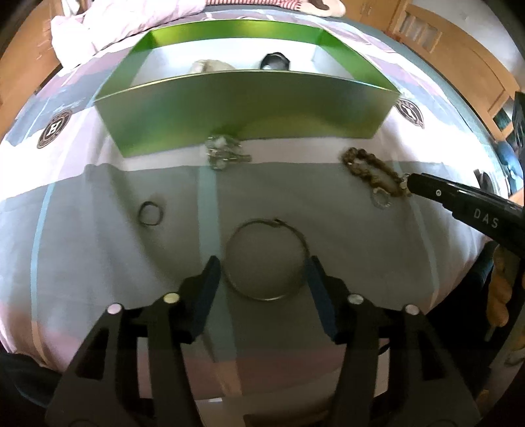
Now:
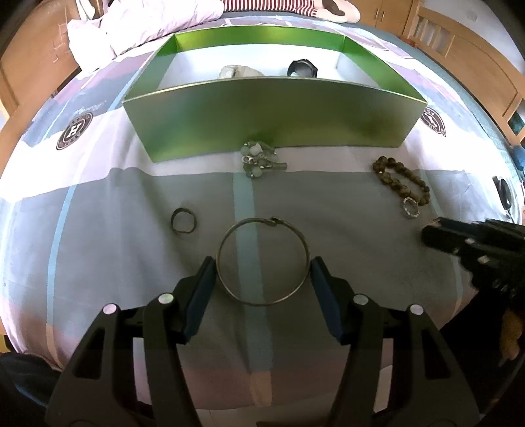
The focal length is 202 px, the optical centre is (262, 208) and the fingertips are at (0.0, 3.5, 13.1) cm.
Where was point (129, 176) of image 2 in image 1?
[101, 172]
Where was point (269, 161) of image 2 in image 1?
[233, 154]
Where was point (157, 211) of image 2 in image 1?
[126, 205]
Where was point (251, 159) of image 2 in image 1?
[215, 152]
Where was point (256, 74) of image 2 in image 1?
[227, 68]
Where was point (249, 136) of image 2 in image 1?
[215, 129]
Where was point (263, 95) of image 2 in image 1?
[233, 88]
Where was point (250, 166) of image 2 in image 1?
[214, 159]
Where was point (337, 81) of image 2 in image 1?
[308, 74]
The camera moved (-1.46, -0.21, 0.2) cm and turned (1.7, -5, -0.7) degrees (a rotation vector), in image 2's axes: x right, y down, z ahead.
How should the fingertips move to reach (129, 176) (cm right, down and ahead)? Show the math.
Match in image 1: (101, 172)
Lens distortion: too large to triangulate
Depth ≈ 14.7 cm
Right of the camera ≈ -11.7 cm
Down from the camera ≈ -2.8 cm
Offset = (right, down, depth) - fingertips = (-11.7, -2.8, 14.7) - (0.0, 3.5, 13.1) = (-11.7, -6.3, 1.6) cm
Between the fingers? no
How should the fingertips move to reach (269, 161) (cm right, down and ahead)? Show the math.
Match in image 1: (233, 154)
Lens distortion: too large to triangulate
Depth ≈ 16.4 cm
Right of the camera = (x - centre x) · depth / focal length = (269 - 262) · 16.4 / 202 = 0.6 cm
Down from the camera = (y - centre y) · depth / focal length = (161 - 208) · 16.4 / 202 = -3.8 cm
Offset = (right, down, depth) - fingertips = (0.6, -3.8, 16.4) - (0.0, 3.5, 13.1) = (0.6, -7.3, 3.3) cm
Between the fingers? no
